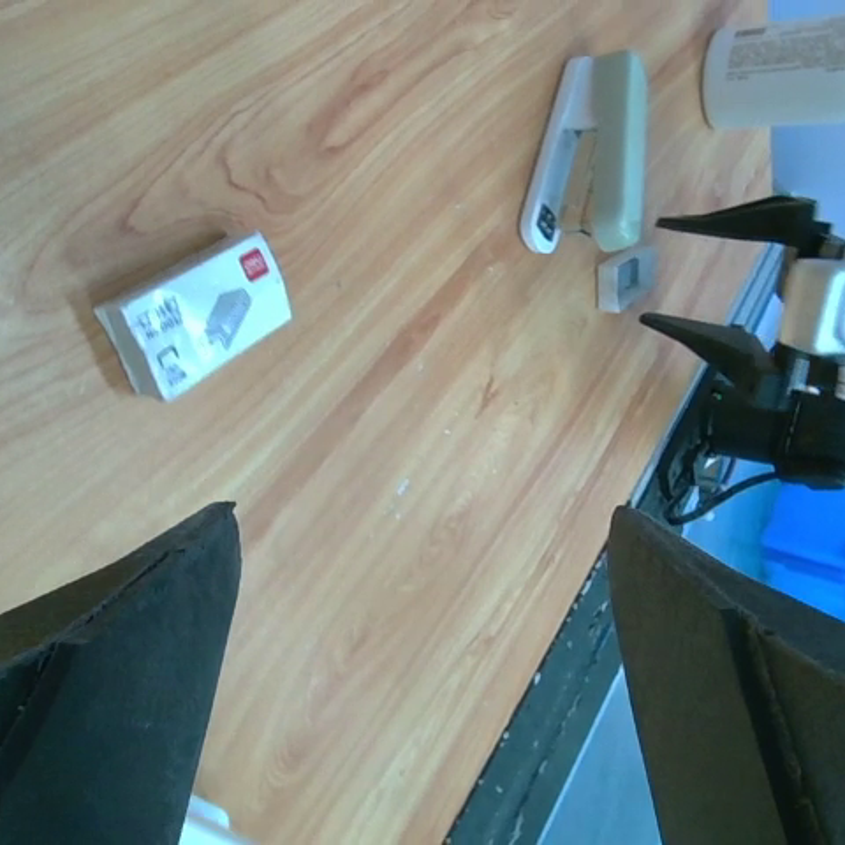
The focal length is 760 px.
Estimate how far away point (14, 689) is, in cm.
6.6
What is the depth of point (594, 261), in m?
0.463
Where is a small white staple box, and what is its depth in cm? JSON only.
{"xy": [199, 315], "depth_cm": 22.3}
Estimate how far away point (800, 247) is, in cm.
39.6
